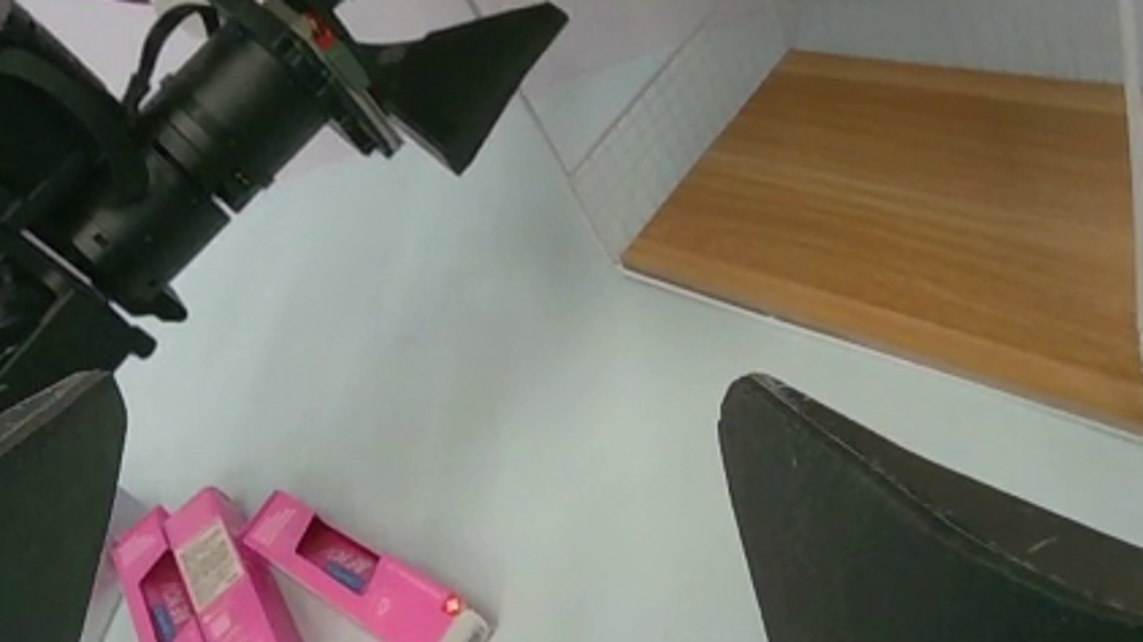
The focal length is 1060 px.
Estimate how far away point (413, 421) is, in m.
0.65
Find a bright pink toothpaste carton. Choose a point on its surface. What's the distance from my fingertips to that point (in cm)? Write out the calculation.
Where the fingertips would meet: pixel (417, 395), depth ≈ 14.9 cm
Bright pink toothpaste carton: pixel (388, 594), depth ≈ 52.6 cm
Forward = object depth − fingertip depth = 52.6 − 14.9 = 37.7 cm
Right of the fingertips ≈ -1.7 cm
Down from the fingertips ≈ 14.2 cm
Total distance = √(forward² + right² + down²) = √(37.7² + (-1.7)² + 14.2²) = 40.3 cm
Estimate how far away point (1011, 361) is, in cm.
46.3
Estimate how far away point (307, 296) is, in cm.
78.6
